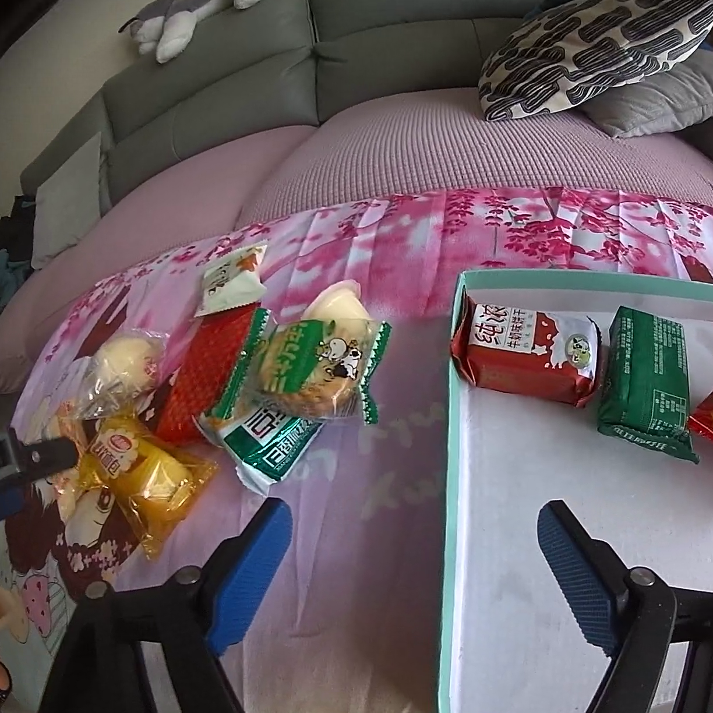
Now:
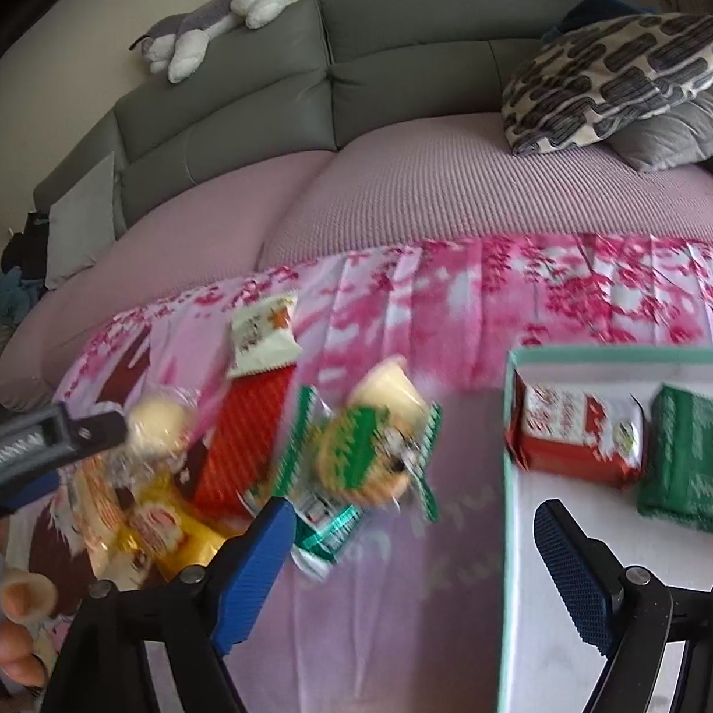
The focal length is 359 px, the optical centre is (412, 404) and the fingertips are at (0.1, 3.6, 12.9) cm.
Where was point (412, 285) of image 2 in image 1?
[376, 230]
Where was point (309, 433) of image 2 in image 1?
[257, 345]
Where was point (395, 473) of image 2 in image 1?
[337, 378]
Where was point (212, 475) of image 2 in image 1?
[174, 408]
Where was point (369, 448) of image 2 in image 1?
[313, 357]
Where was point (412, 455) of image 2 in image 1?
[355, 362]
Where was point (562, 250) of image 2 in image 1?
[527, 200]
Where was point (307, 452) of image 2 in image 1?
[254, 362]
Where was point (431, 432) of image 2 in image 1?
[377, 345]
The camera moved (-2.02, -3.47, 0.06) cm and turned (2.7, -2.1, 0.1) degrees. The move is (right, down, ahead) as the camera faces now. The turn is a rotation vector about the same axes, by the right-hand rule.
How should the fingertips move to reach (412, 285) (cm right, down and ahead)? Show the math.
In image 1: (376, 230)
Lens distortion: too large to triangulate
Depth ≈ 27.9 cm
Right of the camera ≈ 0.1 cm
Down from the camera ≈ -9.6 cm
Offset = (right, down, depth) − fingertips = (0.1, -9.6, 27.9) − (0.1, 3.6, 12.9) = (0.0, -13.2, 15.0) cm
If I closed now, would that point be between the fingertips? no
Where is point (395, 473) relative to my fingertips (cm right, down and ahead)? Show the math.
In image 1: (337, 378)
Lens distortion: small
With the camera's turn undone = (337, 378) rotated by (-2.7, 2.1, -0.1) degrees = (351, 395)
Parallax in y = 395 − 473 = -78 px
Pixels from centre = 395 − 404 = -9 px
Depth = (focal length × move down − pixels from centre × move ahead) / parallax = (359 × (-3.47) − (-9) × 0.06) / (-78) = (-1245.73 − (-0.54)) / (-78) = -1245.19 / (-78) = 16.0 cm
Right of the camera = (x − centre x) × depth / focal length = (395 − 412) × 16.0 / 359 = -0.8 cm
Down from the camera = (y − centre y) × depth / focal length = (473 − 404) × 16.0 / 359 = 3.1 cm
Offset = (right, down, depth) − fingertips = (-0.8, 3.1, 16.0) − (0.1, 3.6, 12.9) = (-0.9, -0.5, 3.1) cm
If I closed now, would that point be between the fingertips? no
